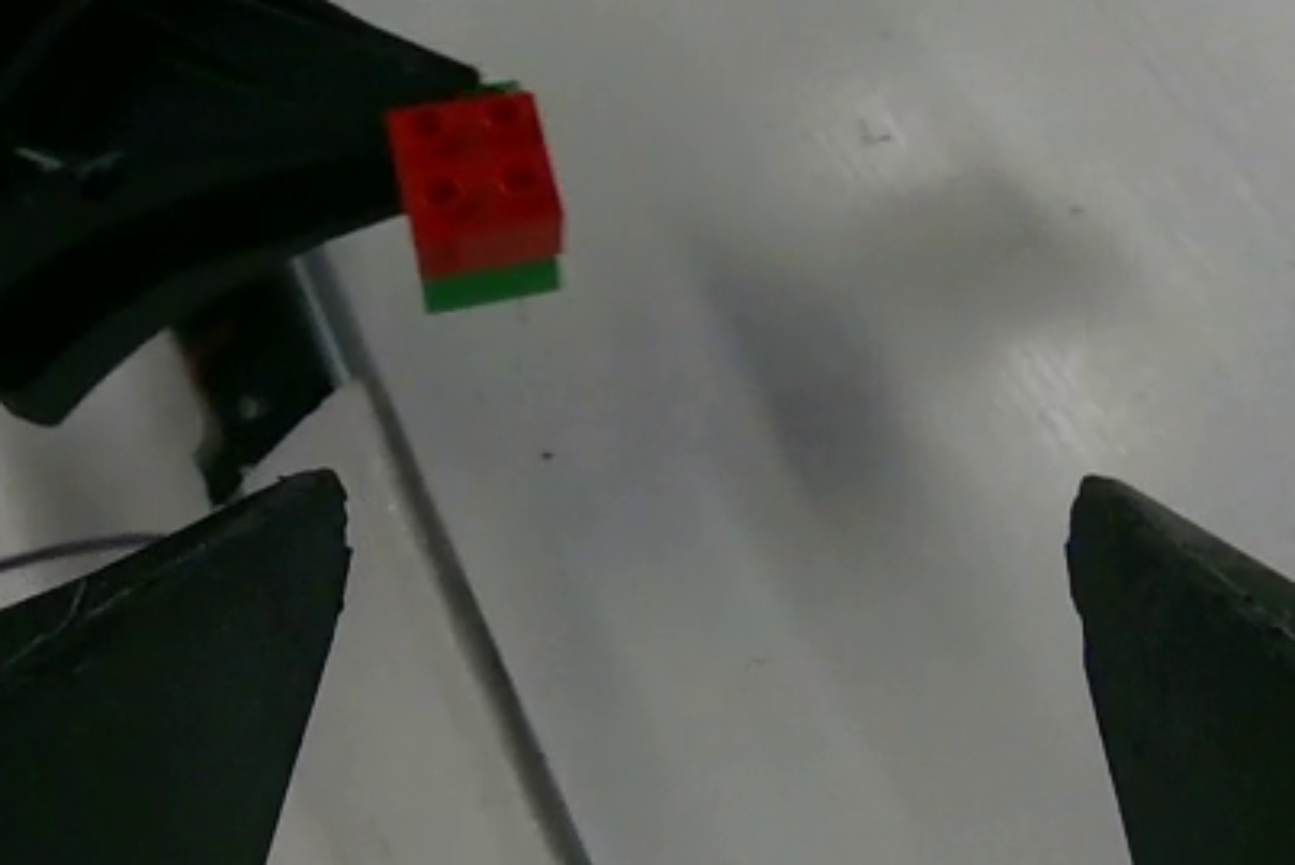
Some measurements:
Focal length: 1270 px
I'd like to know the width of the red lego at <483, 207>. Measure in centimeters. 3.1 cm, roughly.
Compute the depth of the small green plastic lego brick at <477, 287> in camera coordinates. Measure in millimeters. 280 mm or so.
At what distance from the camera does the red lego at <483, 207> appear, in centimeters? Estimated at 26.4 cm.
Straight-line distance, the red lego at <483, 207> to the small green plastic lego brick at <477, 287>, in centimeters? It's about 2.3 cm.
